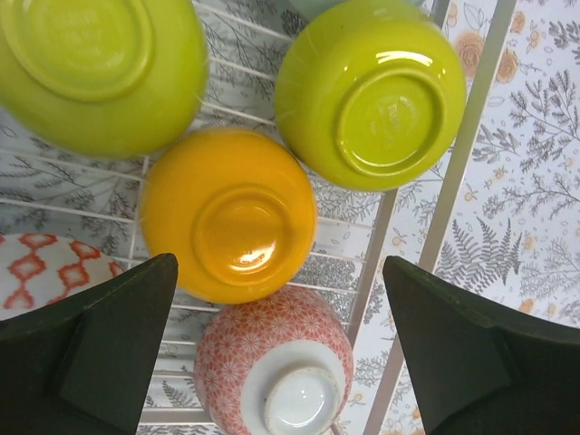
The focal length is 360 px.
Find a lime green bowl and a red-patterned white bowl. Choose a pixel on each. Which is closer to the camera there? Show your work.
Lime green bowl: at (369, 103), depth ≈ 17.6 cm
Red-patterned white bowl: at (273, 371), depth ≈ 20.8 cm
Compare the depths: 17.6 < 20.8
Closer: lime green bowl
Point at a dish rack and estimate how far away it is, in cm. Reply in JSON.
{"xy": [128, 249], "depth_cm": 26.2}
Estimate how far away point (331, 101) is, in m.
0.174
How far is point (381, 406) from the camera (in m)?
0.232
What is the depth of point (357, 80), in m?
0.169
